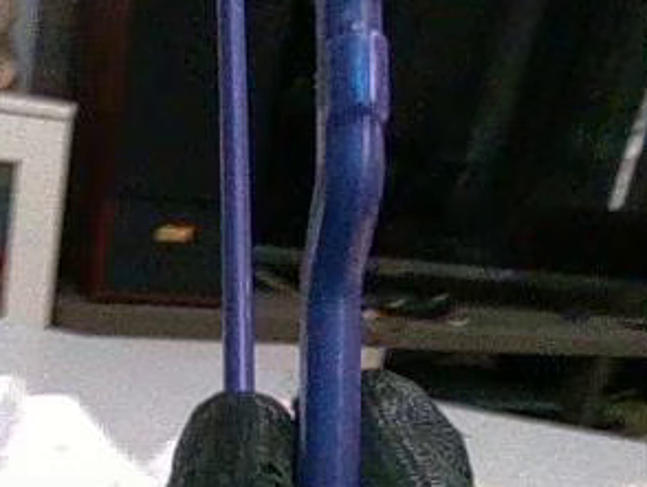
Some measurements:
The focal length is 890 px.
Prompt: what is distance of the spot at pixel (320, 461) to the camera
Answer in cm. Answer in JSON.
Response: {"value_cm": 7.4}

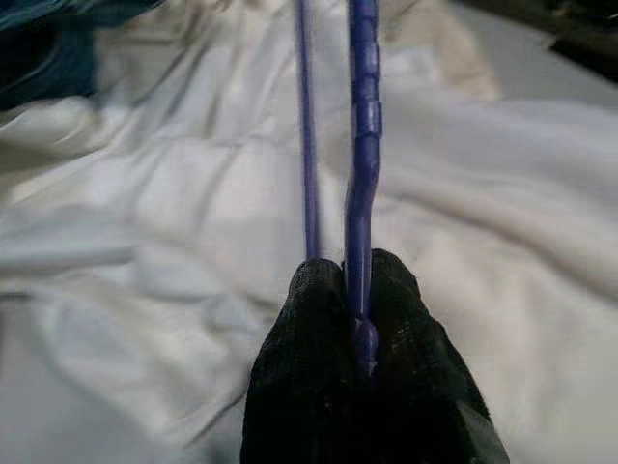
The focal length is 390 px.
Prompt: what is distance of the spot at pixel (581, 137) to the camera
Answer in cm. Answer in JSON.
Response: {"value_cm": 14.7}

